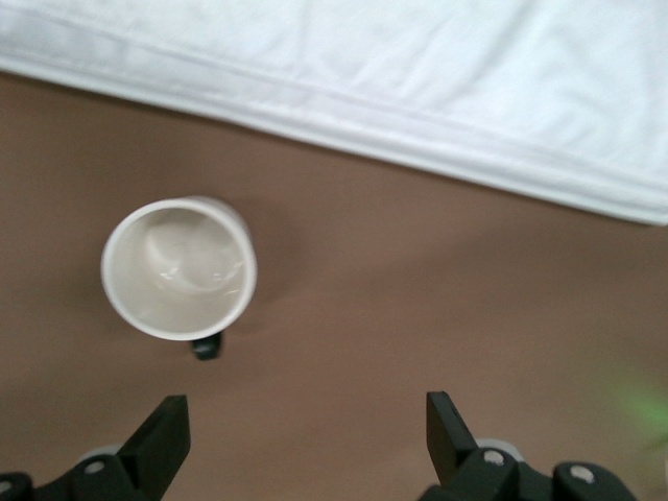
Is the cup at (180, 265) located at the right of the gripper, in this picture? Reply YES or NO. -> NO
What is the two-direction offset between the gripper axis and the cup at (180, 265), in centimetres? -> left by 11.4 centimetres; up by 3.0 centimetres
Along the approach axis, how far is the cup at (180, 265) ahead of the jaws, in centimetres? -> 16.7 centimetres
